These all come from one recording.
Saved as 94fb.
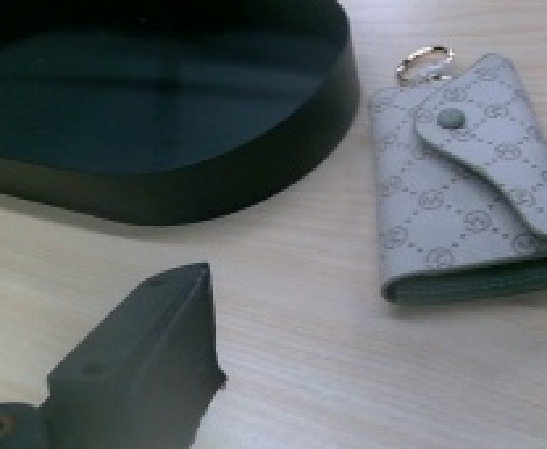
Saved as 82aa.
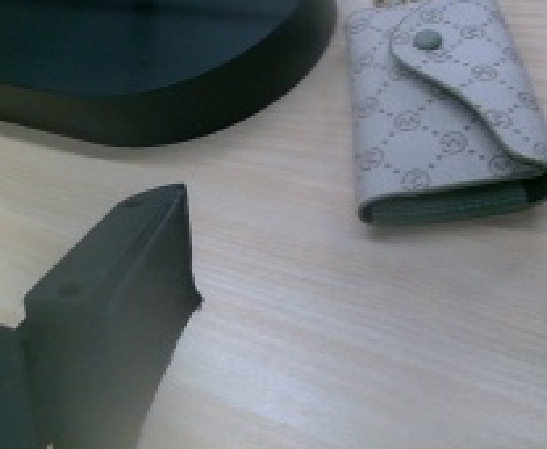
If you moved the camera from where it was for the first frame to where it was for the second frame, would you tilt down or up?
down
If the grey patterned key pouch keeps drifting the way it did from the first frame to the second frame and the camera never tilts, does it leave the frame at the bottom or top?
top
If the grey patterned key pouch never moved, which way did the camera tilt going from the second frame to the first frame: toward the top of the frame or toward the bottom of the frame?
toward the top of the frame
